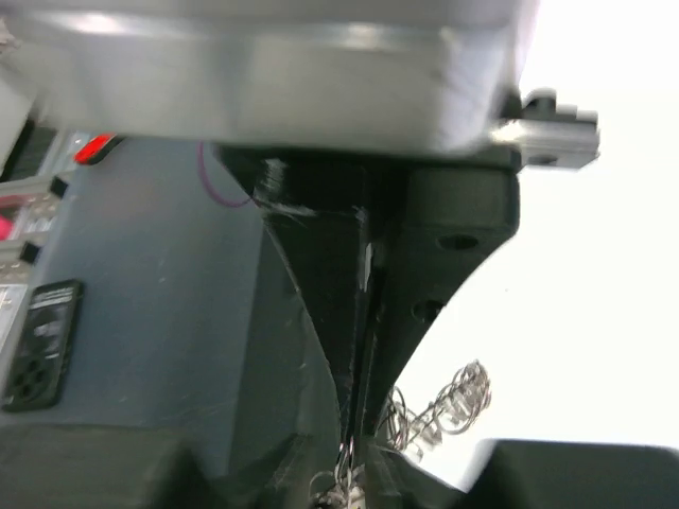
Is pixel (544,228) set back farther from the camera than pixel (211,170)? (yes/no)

no

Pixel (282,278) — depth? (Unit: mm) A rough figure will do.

477

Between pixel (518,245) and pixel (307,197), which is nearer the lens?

pixel (307,197)

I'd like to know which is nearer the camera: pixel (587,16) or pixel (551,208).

pixel (551,208)

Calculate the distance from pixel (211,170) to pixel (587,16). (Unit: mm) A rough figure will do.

542

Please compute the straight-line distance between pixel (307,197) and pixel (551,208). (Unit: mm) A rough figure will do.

423

